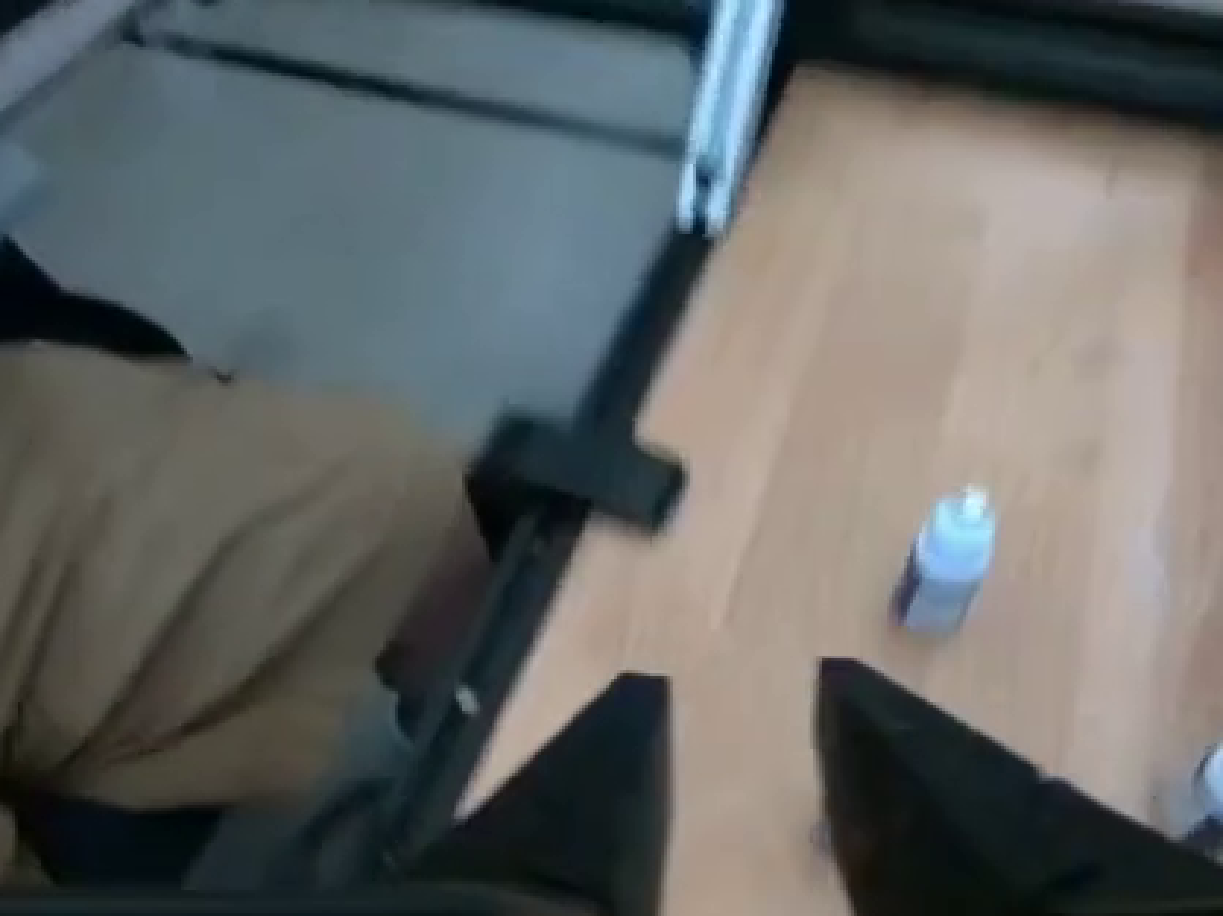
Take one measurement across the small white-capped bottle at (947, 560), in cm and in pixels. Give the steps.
Real size ≈ 1.7 cm
Endpoints: (915, 548), (983, 574)
Apparent size = √((983 − 915)² + (574 − 548)²) = 73 px
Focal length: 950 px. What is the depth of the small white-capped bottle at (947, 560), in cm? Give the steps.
Distance = focal length × real size ÷ apparent size = 950 × 1.7 ÷ 73 = 22.1 cm
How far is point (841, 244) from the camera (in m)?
0.342
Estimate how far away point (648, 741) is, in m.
0.082
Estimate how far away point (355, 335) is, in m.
1.476
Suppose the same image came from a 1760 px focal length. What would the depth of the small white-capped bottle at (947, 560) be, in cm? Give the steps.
Distance = focal length × real size ÷ apparent size = 1760 × 1.7 ÷ 73 = 41.0 cm
